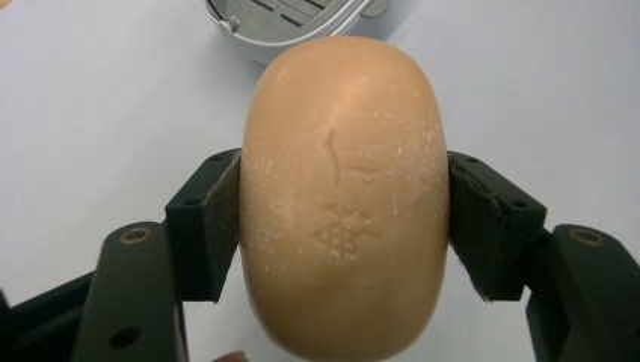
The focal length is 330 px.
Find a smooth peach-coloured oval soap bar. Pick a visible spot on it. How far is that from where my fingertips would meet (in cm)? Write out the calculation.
Where the fingertips would meet: pixel (334, 167), depth ~ 10.8 cm
Smooth peach-coloured oval soap bar: pixel (344, 181), depth ~ 7.8 cm
Forward = object depth - fingertip depth = 7.8 - 10.8 = -3.0 cm
Right of the fingertips ~ 0.1 cm
Down from the fingertips ~ 0.5 cm
Distance = sqrt(forward**2 + right**2 + down**2) = sqrt((-3.0)**2 + 0.1**2 + 0.5**2) = 3.0 cm
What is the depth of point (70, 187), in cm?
20.0
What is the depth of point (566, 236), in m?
0.07
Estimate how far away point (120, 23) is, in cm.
22.2
